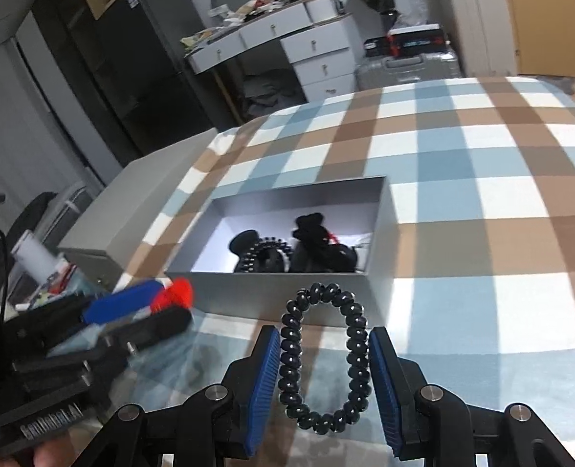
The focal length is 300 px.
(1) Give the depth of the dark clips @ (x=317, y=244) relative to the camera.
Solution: roughly 0.212 metres
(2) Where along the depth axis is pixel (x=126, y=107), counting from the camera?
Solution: roughly 2.006 metres
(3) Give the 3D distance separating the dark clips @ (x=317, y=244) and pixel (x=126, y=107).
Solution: roughly 2.448 metres
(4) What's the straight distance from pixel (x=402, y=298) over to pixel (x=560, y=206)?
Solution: roughly 0.177 metres
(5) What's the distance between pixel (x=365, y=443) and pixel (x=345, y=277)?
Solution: roughly 0.103 metres
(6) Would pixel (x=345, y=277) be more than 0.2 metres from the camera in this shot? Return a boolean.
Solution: false
